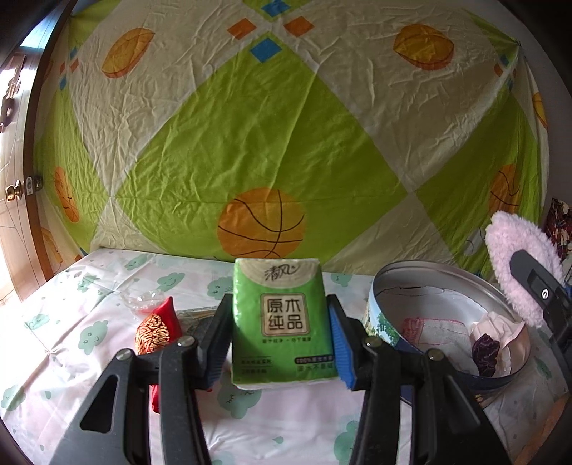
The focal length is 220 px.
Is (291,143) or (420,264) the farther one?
(420,264)

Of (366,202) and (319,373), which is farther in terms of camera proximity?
(366,202)

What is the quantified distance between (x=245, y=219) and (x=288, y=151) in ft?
0.416

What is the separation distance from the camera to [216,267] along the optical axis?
1.316ft

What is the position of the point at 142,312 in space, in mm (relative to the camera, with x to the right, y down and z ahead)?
(-166, 82, 217)

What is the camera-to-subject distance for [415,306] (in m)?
0.303

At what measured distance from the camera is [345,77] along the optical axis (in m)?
0.243

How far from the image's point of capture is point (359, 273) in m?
0.412

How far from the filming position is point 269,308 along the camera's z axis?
0.101m

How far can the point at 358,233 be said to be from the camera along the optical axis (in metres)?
0.368

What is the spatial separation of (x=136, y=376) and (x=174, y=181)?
1.091 feet

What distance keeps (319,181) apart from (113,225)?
443 mm

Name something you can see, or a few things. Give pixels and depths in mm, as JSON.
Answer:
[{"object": "round tin", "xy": [447, 286], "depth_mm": 318}, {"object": "red pouch", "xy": [157, 329], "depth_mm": 180}]

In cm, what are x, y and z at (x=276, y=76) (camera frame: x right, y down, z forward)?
(-0.5, -24.6, 25.2)

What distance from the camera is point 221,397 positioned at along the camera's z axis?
0.552 ft

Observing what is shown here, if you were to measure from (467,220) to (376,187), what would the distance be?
0.248m

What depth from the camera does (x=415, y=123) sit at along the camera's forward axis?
261 mm
